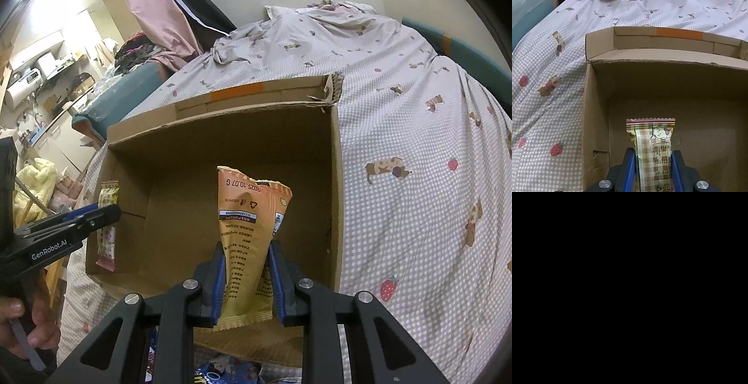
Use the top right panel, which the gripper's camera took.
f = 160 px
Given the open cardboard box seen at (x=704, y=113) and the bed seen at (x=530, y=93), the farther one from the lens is the bed.
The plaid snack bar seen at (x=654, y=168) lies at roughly 10.5 centimetres from the camera.
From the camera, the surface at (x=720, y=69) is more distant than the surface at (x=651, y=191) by 4.8 centimetres.
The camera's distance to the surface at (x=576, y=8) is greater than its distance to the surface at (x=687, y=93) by 29.0 centimetres.
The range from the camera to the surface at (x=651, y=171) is 10.5 centimetres.
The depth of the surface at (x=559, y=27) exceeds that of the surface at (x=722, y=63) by 25.1 centimetres.
